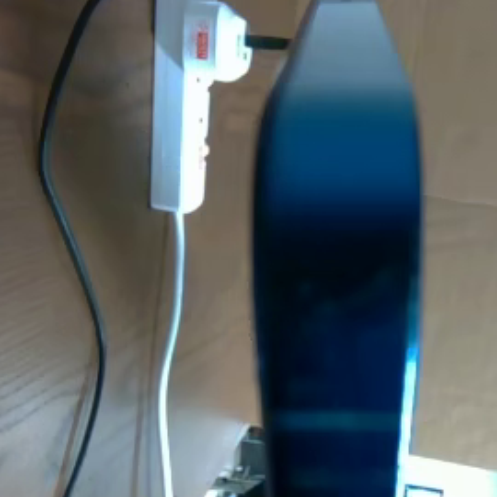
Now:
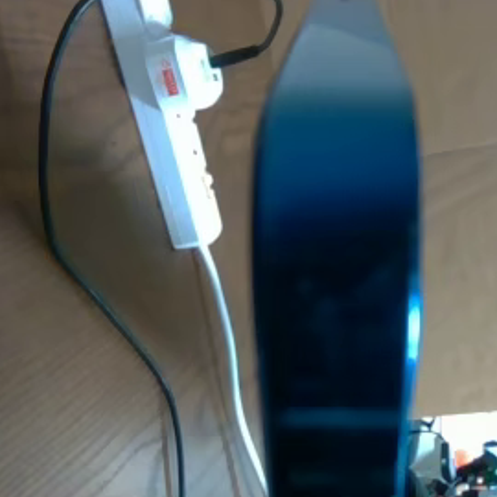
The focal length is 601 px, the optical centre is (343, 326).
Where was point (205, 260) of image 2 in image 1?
[177, 227]
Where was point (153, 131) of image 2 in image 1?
[168, 87]
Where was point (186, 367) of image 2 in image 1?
[128, 326]
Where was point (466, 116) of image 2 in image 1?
[457, 170]
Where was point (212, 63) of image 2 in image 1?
[246, 42]
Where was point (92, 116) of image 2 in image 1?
[116, 52]
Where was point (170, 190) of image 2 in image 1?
[166, 148]
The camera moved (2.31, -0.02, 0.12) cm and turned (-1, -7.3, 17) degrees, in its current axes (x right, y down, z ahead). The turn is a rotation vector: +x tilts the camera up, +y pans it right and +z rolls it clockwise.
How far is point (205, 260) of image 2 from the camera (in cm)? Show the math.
Same point in image 1: (177, 227)
Lens distortion: small
Corrected for the turn = (177, 227) rotated by (1, 7.3, -17) degrees = (233, 260)
Parallax in x = 233 − 205 = 28 px
Pixels from centre = 233 − 343 = -110 px
Depth = (focal length × move right − pixels from centre × move ahead) / parallax = (601 × 2.31 − (-110) × 0.12) / 28 = (1388.31 − (-13.2)) / 28 = 1401.51 / 28 = 50.1 cm
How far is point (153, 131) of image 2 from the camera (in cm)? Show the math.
Same point in image 1: (168, 87)
Lens distortion: small
Corrected for the turn = (168, 87) rotated by (1, 7.3, -17) degrees = (185, 132)
Parallax in x = 185 − 153 = 32 px
Pixels from centre = 185 − 343 = -158 px
Depth = (focal length × move right − pixels from centre × move ahead) / parallax = (601 × 2.31 − (-158) × 0.12) / 32 = (1388.31 − (-18.96)) / 32 = 1407.27 / 32 = 44.0 cm
